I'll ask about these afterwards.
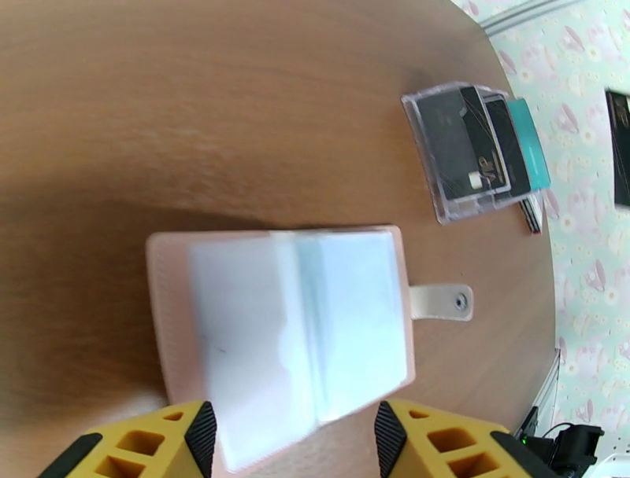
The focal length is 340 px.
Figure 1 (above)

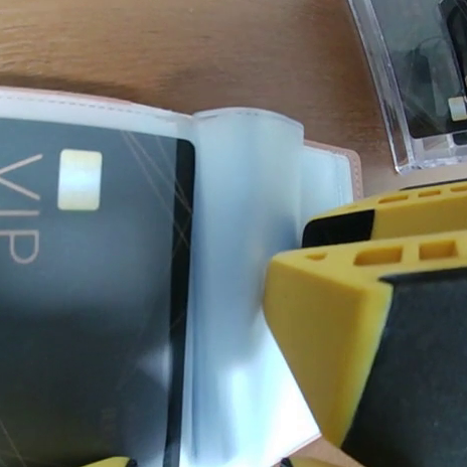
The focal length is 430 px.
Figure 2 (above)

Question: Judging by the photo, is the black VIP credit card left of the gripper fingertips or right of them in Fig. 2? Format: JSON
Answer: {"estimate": "left"}

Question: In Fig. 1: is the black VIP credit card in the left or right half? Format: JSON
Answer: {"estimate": "right"}

